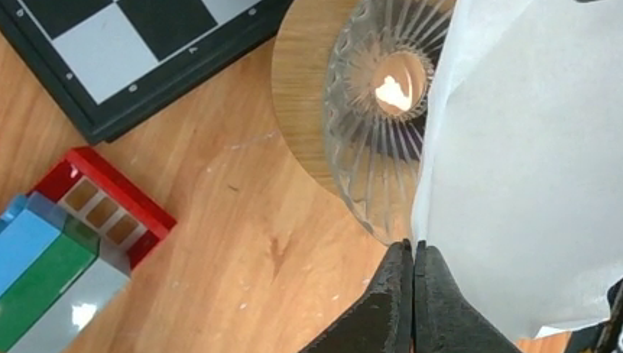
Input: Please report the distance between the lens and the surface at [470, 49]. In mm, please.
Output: roughly 137 millimetres
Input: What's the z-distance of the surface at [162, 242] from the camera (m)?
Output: roughly 0.377 metres
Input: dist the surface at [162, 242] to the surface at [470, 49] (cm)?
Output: roughly 27.6 centimetres
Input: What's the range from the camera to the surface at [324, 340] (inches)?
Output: roughly 3.5 inches
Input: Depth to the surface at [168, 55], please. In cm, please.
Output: roughly 33.1 centimetres
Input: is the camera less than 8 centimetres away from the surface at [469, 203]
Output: no
